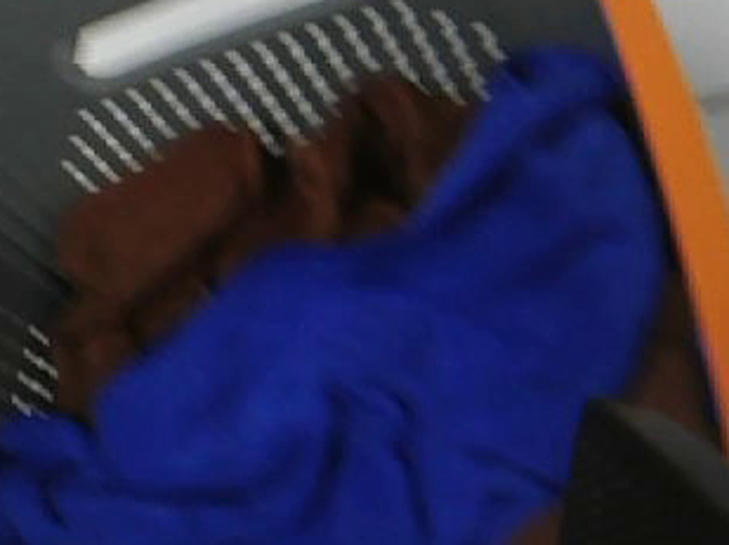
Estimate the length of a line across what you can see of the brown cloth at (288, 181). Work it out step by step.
True span ≈ 17.5 cm
Opposite edges: (54, 324), (427, 97)
Apparent span = √((427 − 54)² + (324 − 97)²) = 437 px
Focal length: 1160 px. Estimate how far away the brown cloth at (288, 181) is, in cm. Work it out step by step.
Distance from the camera = focal length × true span / apparent span = 1160 × 17.5 / 437 = 46.5 cm
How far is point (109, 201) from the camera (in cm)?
45.0
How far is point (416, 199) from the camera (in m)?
0.41
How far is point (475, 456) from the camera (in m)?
0.36
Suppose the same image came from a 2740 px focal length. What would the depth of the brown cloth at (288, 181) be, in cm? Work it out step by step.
Distance from the camera = focal length × true span / apparent span = 2740 × 17.5 / 437 = 109.7 cm
